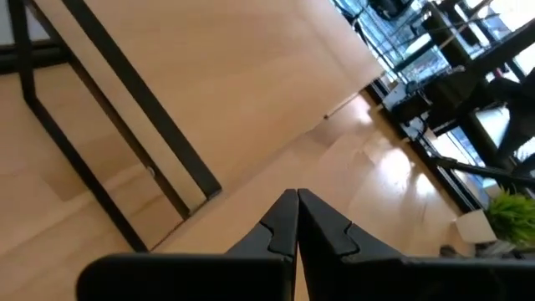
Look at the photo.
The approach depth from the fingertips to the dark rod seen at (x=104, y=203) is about 14.1cm.
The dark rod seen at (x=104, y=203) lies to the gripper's left.
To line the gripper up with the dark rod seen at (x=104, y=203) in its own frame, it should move 17.8cm left and 8.5cm down.
